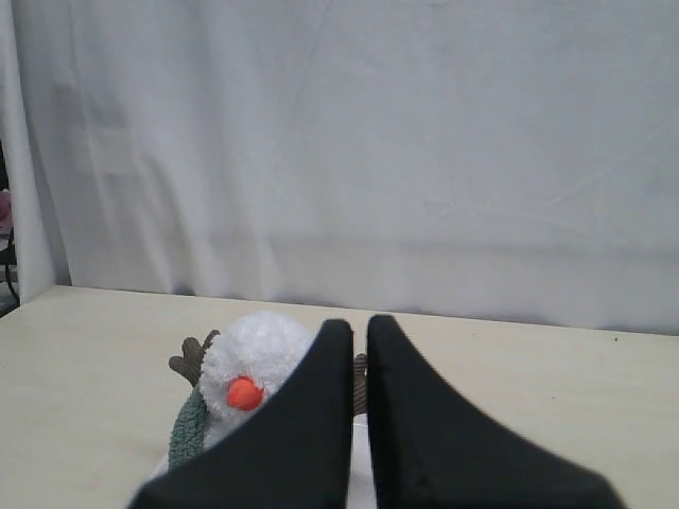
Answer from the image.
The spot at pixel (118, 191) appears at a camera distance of 87.4cm.
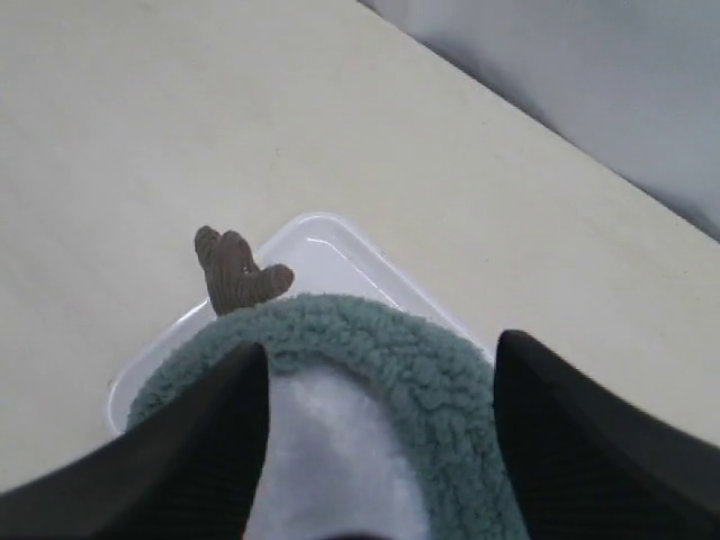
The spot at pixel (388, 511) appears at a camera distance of 16.6cm.
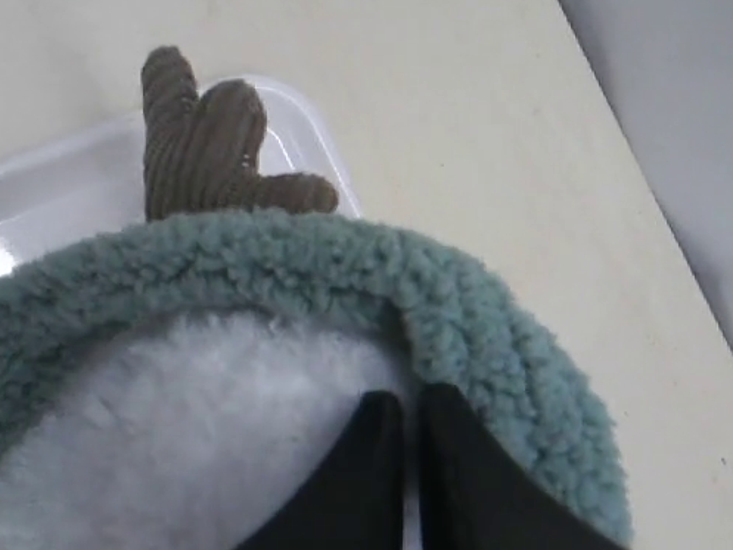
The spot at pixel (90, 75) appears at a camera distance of 28.9cm.
